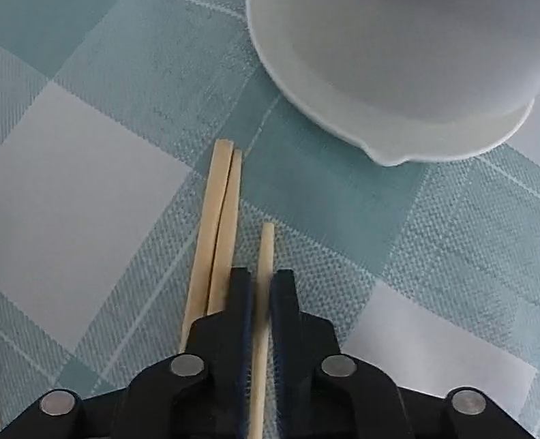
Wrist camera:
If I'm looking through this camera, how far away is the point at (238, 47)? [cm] 14.9 cm.
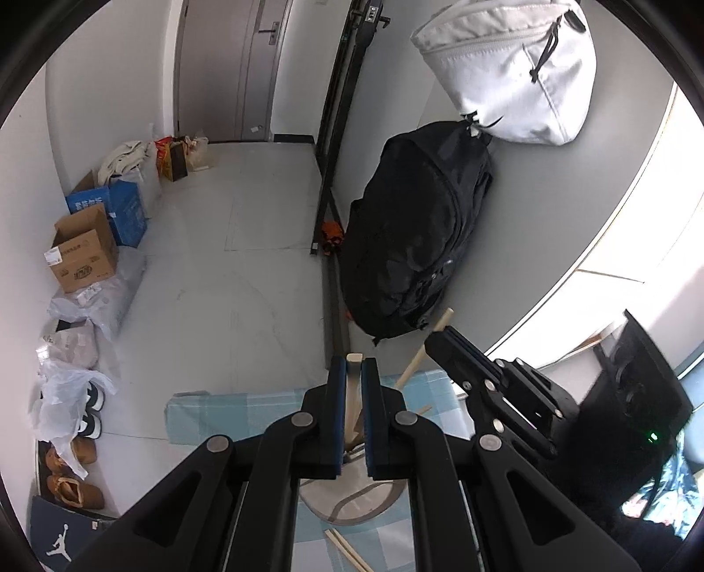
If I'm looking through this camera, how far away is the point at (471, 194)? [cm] 36.2 cm.
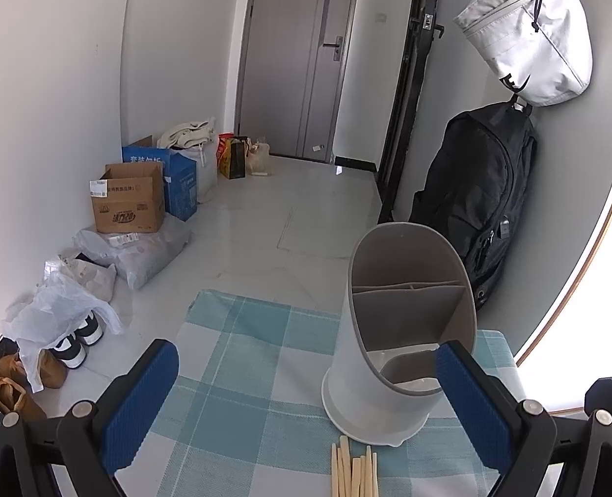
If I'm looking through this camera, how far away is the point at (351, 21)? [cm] 184.1 cm.
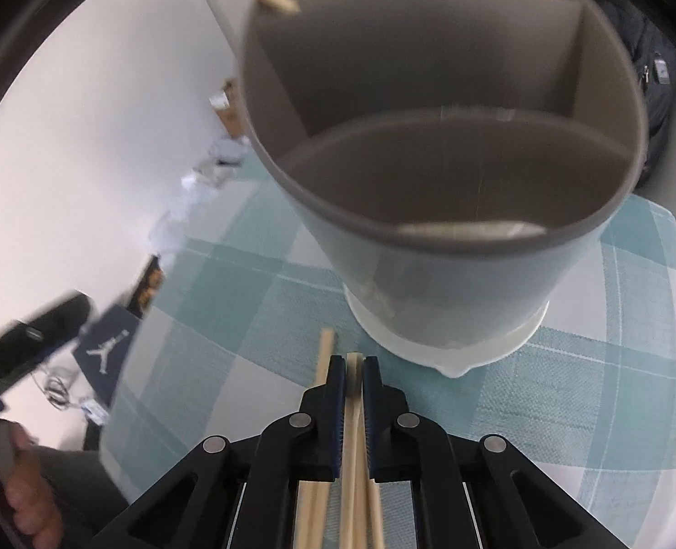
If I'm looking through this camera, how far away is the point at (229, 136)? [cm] 98.6 cm.
